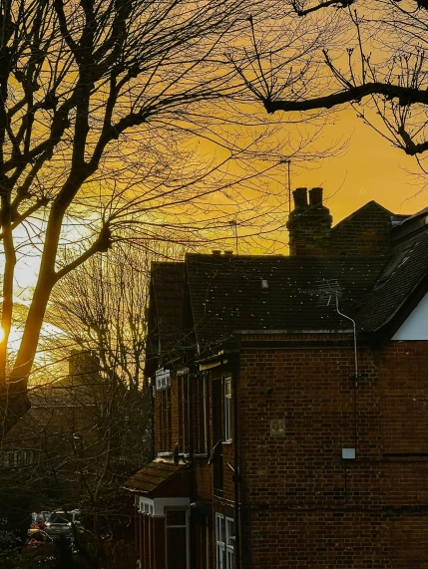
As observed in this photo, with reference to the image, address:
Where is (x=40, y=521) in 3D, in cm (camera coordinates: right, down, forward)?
(-793, 1084, 4820)

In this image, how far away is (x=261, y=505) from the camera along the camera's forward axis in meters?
20.7

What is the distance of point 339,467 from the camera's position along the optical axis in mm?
20935

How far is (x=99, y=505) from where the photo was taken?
29270mm

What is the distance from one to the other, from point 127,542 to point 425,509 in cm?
1631

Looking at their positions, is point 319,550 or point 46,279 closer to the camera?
point 46,279

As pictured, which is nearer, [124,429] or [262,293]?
[124,429]

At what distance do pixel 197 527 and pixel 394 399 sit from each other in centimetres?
781

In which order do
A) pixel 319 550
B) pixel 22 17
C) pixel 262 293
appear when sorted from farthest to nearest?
1. pixel 262 293
2. pixel 319 550
3. pixel 22 17

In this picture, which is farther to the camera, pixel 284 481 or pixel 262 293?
pixel 262 293

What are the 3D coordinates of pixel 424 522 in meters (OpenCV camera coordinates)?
(4.08, 4.62, 20.61)

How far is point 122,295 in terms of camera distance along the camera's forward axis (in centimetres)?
3950

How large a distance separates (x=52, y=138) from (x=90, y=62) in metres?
1.00

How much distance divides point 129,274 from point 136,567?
13.3 meters

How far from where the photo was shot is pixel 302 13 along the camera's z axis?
26.0ft

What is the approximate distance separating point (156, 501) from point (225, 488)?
17.5 ft

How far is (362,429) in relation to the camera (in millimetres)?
21053

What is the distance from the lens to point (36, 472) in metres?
17.3

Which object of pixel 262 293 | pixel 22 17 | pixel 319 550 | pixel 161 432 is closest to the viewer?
pixel 22 17

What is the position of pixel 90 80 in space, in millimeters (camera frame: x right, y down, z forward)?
(-1421, -2350, 12042)

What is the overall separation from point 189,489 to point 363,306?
7195 mm

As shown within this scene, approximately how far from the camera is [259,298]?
2455 centimetres

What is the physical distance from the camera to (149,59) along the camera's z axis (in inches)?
495
